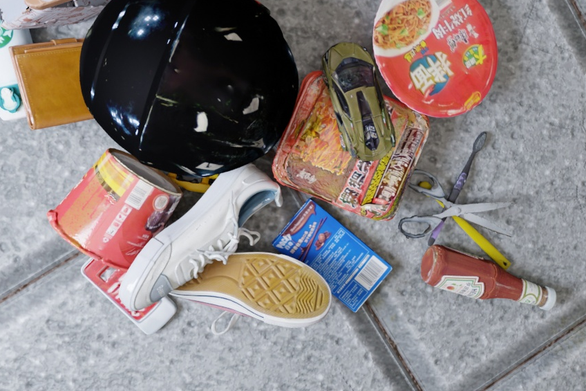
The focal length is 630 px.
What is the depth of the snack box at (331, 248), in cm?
90.4
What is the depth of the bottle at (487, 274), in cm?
92.9
